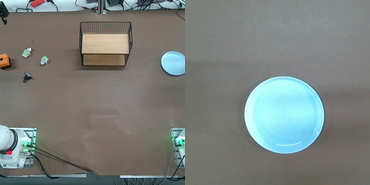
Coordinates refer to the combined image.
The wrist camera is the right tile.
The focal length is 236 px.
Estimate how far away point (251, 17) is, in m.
0.521
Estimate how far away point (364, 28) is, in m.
0.519
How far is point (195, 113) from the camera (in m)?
0.572
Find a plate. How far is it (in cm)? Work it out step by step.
Location: (284, 115)
Edge pixels: (256, 86), (312, 143)
Size in pixels = √((312 − 256)² + (143 − 86)²) = 80 px
True size ≈ 18.8 cm
Depth = focal length × true size ÷ size in pixels = 236 × 18.8 ÷ 80 = 55.5 cm
